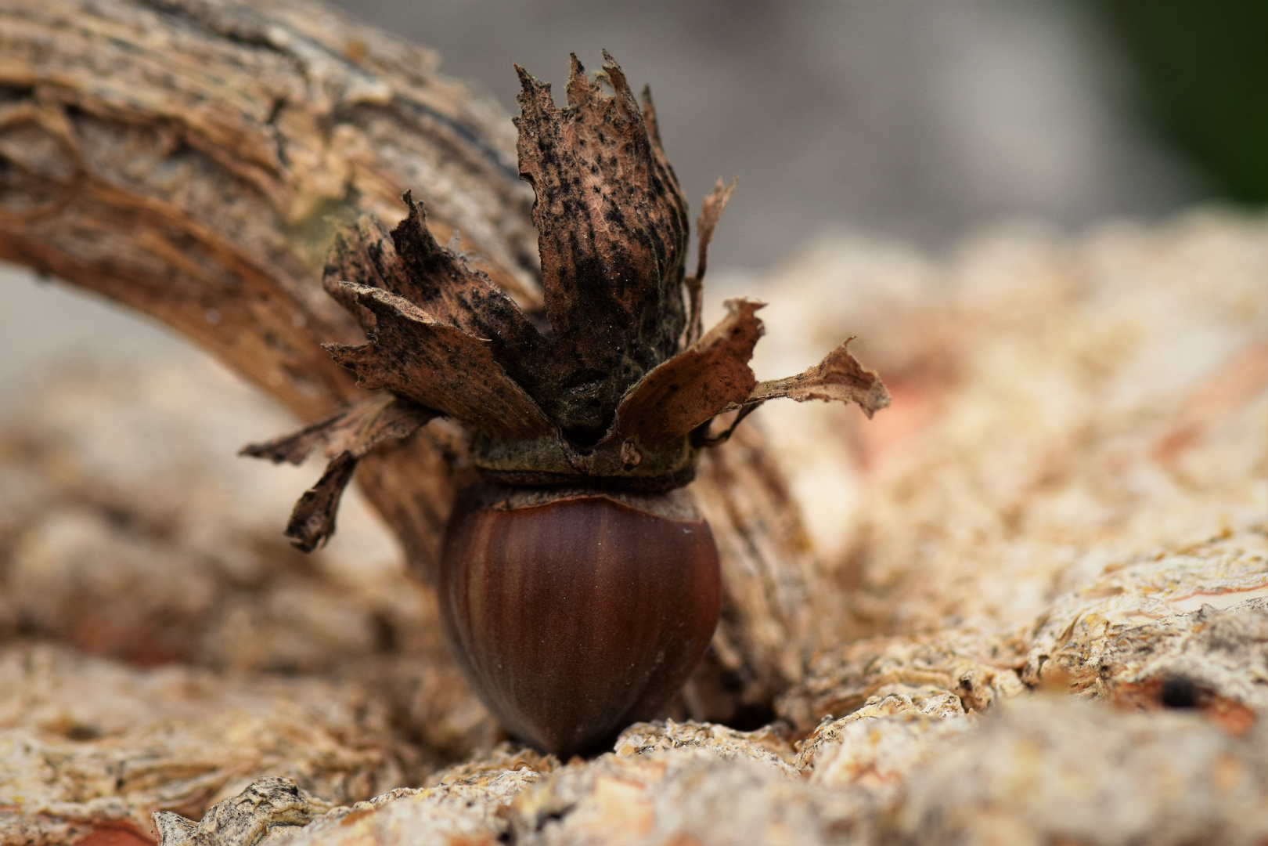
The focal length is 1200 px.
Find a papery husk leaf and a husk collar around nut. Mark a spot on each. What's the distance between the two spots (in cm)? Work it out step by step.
Papery husk leaf: at (603, 240), depth ≈ 7.2 cm
Husk collar around nut: at (568, 352), depth ≈ 7.5 cm
Difference across the image ≈ 0.7 cm
Depth difference = 7.5 − 7.2 = 0.3 cm
Total distance = √(difference across the image² + depth difference²) = √(0.7² + 0.3²) = 0.8 cm
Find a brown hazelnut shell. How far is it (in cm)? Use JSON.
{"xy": [576, 608], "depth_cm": 7.2}
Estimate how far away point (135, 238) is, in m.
0.10
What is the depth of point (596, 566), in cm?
7.2
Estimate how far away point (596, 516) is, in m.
0.07
